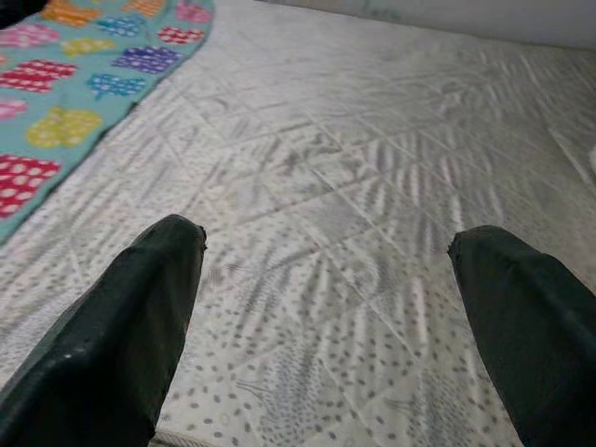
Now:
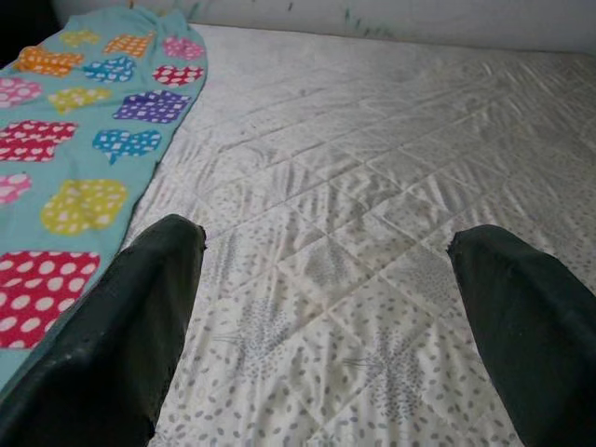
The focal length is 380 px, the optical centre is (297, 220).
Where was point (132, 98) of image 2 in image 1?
[132, 50]
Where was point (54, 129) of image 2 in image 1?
[58, 69]
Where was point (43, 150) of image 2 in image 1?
[43, 83]
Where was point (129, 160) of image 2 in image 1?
[112, 99]
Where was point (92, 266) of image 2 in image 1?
[53, 172]
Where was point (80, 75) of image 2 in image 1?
[93, 28]
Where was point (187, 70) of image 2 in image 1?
[190, 32]
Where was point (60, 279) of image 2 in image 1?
[26, 177]
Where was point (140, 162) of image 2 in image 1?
[120, 101]
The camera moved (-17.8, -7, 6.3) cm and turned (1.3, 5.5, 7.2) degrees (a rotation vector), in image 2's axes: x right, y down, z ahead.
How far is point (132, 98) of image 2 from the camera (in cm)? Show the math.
In image 1: (132, 50)
Lens distortion: small
With the camera's turn undone = (132, 50) rotated by (-1.3, -5.5, -7.2) degrees = (68, 77)
Disparity in x = 68 − 132 = -64 px
Pixels from centre = 68 − 297 = -229 px
Depth = (focal length × move right − pixels from centre × move ahead) ÷ disparity = (380 × (-17.8) − (-229) × 6.3) ÷ (-64) = (-6764 − (-1442.7)) ÷ (-64) = -5321.3 ÷ (-64) = 83.1 cm
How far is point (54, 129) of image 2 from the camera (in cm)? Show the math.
In image 1: (58, 69)
Lens distortion: small
With the camera's turn undone = (58, 69) rotated by (-1.3, -5.5, -7.2) degrees = (-12, 104)
Disparity in x = -12 − 54 = -66 px
Pixels from centre = -12 − 297 = -309 px
Depth = (focal length × move right − pixels from centre × move ahead) ÷ disparity = (380 × (-17.8) − (-309) × 6.3) ÷ (-66) = (-6764 − (-1946.7)) ÷ (-66) = -4817.3 ÷ (-66) = 73.0 cm
